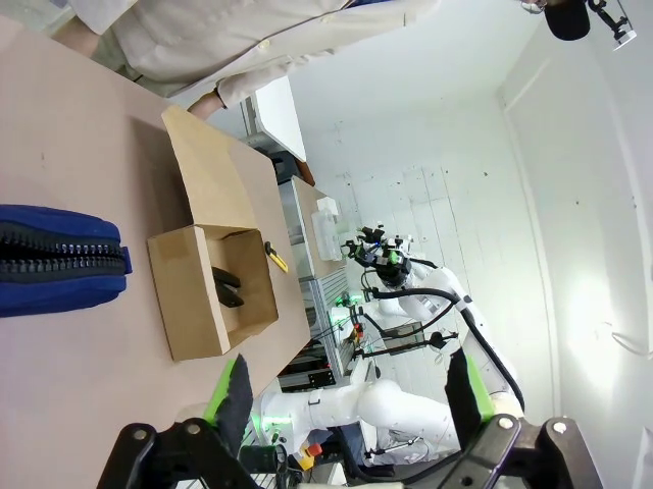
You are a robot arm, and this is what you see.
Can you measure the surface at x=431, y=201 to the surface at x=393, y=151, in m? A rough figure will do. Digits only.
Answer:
0.59
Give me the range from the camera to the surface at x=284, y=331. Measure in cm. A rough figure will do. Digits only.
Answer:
94
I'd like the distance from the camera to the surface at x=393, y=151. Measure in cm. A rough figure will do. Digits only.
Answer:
336
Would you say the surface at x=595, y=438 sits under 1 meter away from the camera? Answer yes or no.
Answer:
No
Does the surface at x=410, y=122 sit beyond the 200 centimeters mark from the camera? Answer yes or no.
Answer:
Yes
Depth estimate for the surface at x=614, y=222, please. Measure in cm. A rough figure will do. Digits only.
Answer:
181
